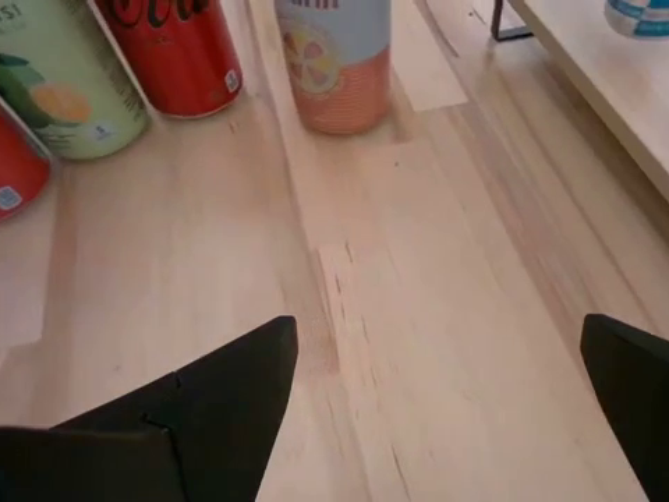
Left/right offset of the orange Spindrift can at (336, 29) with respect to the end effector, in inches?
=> Left: 1.8 in.
